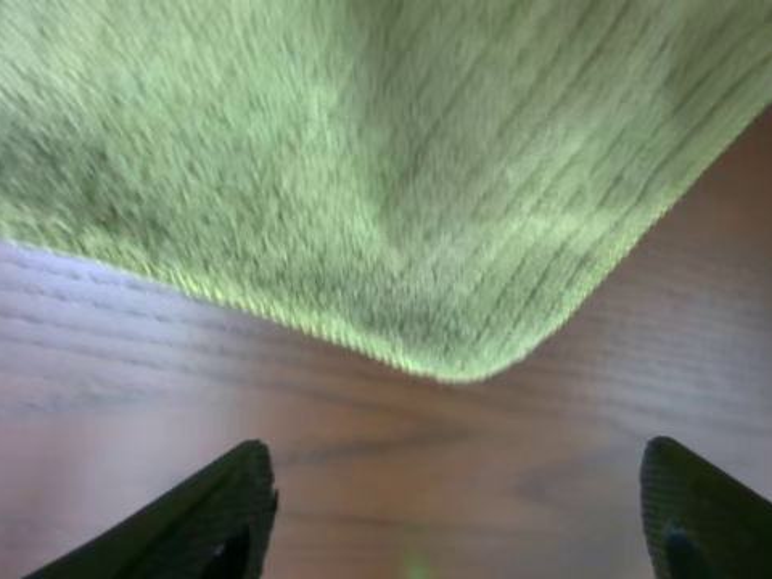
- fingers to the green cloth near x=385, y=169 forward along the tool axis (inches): 2.4
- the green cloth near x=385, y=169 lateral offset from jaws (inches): left by 0.7
